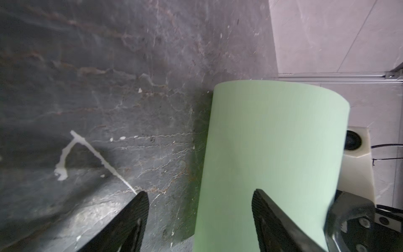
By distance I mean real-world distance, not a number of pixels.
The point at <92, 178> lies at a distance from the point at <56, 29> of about 77 mm.
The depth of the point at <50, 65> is 67 mm.
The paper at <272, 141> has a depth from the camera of 104 mm.
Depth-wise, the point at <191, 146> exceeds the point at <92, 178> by 82 mm.
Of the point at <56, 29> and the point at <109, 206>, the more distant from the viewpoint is the point at <109, 206>.
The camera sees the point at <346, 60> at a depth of 552 mm.
